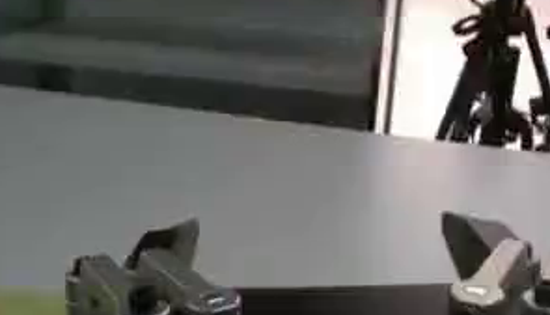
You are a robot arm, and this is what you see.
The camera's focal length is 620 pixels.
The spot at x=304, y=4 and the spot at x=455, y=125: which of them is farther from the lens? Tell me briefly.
Farther: the spot at x=304, y=4
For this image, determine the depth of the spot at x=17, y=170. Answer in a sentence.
I'd say 21.8 inches.
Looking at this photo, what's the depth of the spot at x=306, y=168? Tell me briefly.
23.1 inches from the camera.
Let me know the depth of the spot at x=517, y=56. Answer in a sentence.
It's about 44.7 inches away.
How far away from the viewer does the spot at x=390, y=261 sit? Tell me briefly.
Depth: 17.0 inches.
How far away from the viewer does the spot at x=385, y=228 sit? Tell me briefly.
Approximately 18.8 inches.
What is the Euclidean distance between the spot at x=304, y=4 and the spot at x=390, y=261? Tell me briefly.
approx 47.3 inches
